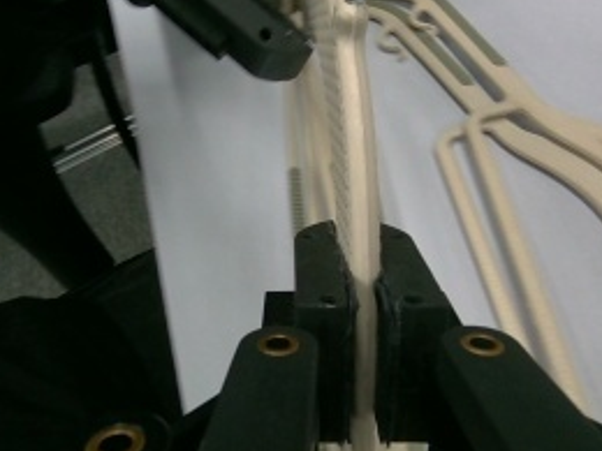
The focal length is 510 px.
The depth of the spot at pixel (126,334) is 35.0 centimeters.
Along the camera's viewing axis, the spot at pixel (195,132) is 29.0 centimeters out.
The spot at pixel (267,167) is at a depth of 26.0 centimeters.
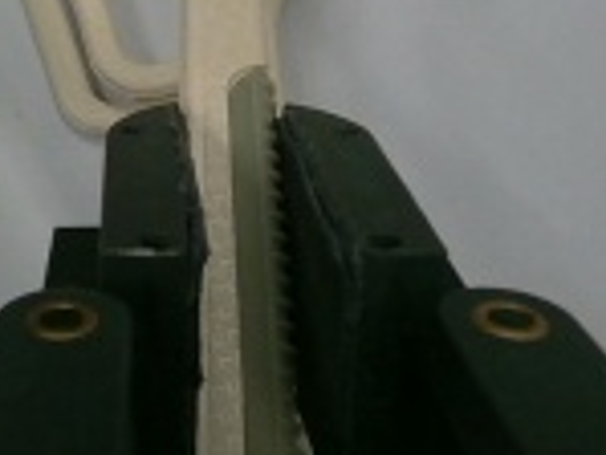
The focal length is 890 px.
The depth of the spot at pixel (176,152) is 8.8 centimeters.
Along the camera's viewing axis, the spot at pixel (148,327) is 7.5 centimeters out.
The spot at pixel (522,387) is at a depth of 6.5 centimeters.
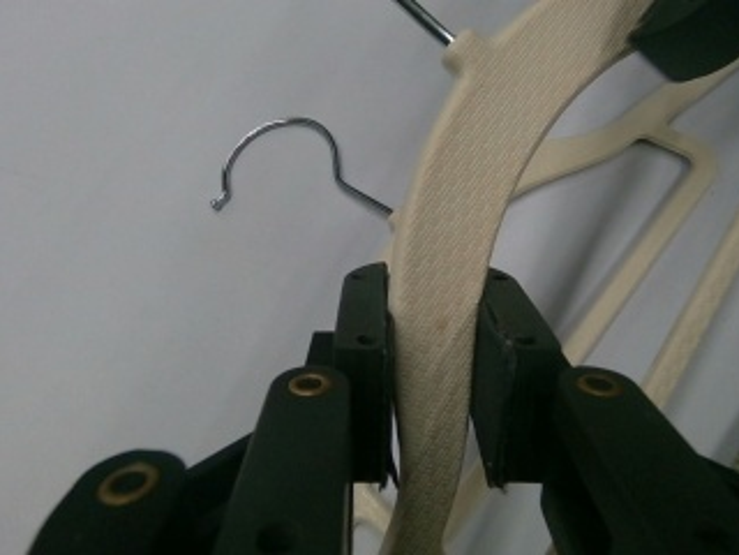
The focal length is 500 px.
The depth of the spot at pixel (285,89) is 21.4 centimeters.
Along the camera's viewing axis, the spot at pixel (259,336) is 16.8 centimeters out.
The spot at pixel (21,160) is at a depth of 23.0 centimeters.
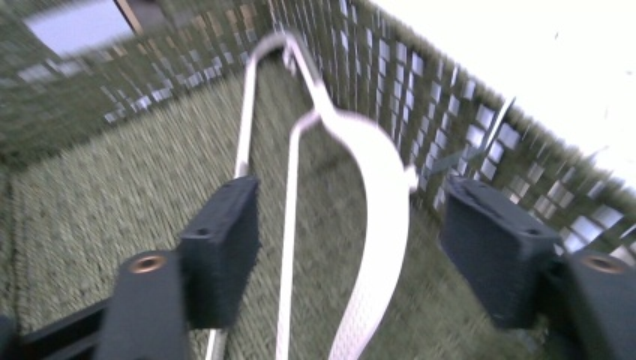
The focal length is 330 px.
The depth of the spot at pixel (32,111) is 25.1 centimeters.
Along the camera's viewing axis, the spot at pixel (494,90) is 11.9 centimeters out.
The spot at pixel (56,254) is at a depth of 22.7 centimeters.
